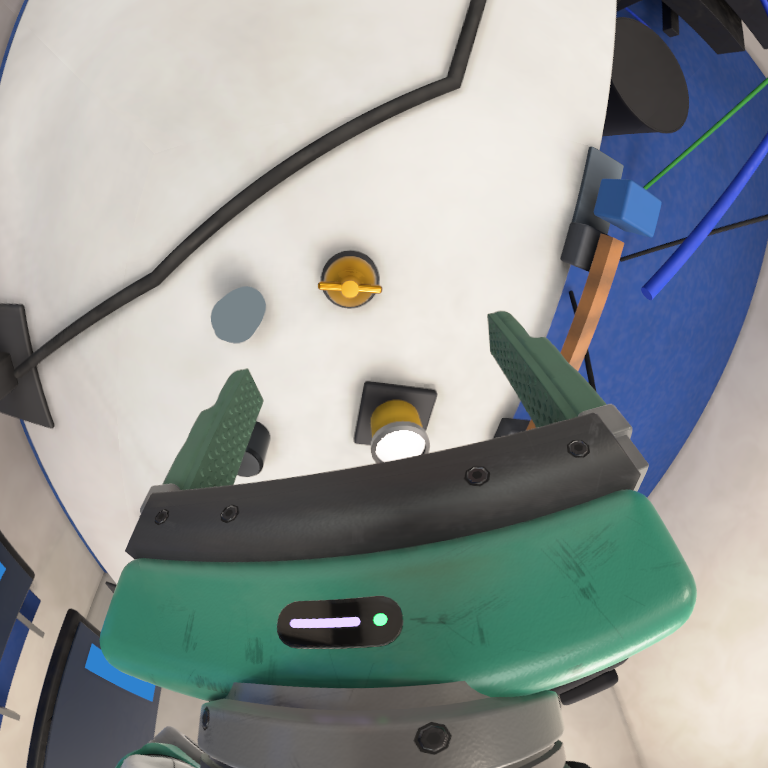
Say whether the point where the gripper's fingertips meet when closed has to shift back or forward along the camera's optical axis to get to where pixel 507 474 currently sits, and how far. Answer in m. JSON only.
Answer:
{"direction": "back", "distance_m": 0.095}

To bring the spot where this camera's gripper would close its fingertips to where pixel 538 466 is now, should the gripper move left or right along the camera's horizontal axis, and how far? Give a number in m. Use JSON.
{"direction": "right", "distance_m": 0.035}

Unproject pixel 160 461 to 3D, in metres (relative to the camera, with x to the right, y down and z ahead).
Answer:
(-0.343, 0.119, 0.436)

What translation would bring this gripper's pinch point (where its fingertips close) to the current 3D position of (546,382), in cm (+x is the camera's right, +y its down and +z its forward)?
(5.6, 1.1, -5.7)

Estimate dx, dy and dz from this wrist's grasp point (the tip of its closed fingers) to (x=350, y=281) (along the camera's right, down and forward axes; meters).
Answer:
(-0.023, -0.080, 0.143)

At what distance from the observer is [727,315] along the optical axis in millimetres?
1251

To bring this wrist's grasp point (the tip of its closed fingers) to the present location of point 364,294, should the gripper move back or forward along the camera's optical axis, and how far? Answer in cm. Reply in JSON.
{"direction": "forward", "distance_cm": 16.3}

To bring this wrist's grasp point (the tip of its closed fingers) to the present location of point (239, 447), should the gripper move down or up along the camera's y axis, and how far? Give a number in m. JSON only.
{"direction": "down", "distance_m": 0.037}

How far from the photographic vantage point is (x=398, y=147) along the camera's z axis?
0.276 metres

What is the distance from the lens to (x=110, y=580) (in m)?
1.721

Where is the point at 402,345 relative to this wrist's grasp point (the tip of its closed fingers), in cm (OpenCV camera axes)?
(2.8, -3.2, 23.1)

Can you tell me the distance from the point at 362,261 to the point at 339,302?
46mm

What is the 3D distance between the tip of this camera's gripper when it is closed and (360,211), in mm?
222

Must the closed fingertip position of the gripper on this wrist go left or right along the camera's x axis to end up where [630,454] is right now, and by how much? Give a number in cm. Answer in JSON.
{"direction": "right", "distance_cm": 6.6}

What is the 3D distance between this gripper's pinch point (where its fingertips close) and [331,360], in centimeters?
23.8

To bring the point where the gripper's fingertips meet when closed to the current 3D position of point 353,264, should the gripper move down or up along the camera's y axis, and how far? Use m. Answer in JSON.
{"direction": "up", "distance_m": 0.100}

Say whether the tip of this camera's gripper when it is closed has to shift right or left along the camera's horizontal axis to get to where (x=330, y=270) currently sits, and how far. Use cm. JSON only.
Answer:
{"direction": "left", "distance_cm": 4.4}

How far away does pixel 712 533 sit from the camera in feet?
4.346

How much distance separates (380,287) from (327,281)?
5.1 centimetres

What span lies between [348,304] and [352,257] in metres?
0.046
